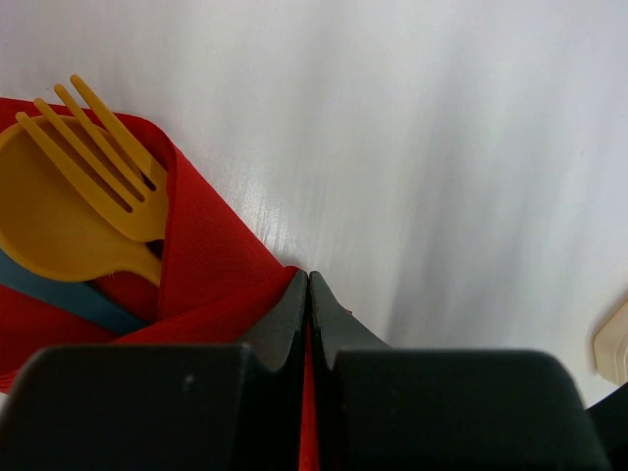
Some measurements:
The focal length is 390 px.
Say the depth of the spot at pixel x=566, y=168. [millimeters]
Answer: It's roughly 228 mm from the lens.
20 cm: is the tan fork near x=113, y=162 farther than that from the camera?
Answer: No
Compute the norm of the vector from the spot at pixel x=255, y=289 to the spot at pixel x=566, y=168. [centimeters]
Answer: They're about 20.3 cm apart.
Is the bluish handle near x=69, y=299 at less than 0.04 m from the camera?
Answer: No
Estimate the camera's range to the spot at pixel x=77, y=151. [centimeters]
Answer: Maybe 10.1 cm.
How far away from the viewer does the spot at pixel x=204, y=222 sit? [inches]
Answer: Roughly 4.8 in.
